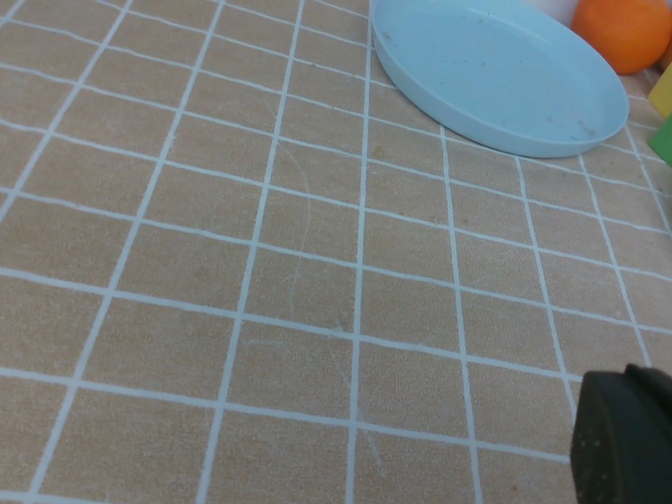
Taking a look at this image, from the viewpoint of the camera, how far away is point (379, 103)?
40.6cm

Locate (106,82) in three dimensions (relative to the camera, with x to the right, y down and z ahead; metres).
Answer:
(-0.120, -0.089, 0.345)

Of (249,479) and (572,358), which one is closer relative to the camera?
(249,479)

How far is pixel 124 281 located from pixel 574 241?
248 millimetres

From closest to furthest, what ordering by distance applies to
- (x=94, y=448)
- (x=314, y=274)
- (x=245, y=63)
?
(x=94, y=448) < (x=314, y=274) < (x=245, y=63)

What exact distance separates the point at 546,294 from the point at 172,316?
0.618ft

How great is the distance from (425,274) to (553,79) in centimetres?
24.4

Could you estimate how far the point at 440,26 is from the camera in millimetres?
484

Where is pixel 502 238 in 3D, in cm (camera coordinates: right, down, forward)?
(9.3, -0.8, 34.8)

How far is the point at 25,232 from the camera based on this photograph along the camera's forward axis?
0.863ft

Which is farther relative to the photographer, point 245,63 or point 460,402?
point 245,63

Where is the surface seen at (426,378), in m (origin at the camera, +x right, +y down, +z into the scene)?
(0.038, 0.054, 0.265)

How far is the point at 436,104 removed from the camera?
392 mm

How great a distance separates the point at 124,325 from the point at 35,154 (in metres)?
0.103

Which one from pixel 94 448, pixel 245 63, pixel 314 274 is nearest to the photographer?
pixel 94 448

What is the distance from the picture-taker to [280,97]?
0.381 metres

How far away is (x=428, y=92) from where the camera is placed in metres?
0.391

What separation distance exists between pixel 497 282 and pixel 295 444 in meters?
0.146

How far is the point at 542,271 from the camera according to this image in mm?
338

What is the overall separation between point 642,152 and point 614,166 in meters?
0.030

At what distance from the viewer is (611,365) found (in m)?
0.301

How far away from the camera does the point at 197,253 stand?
0.918 ft
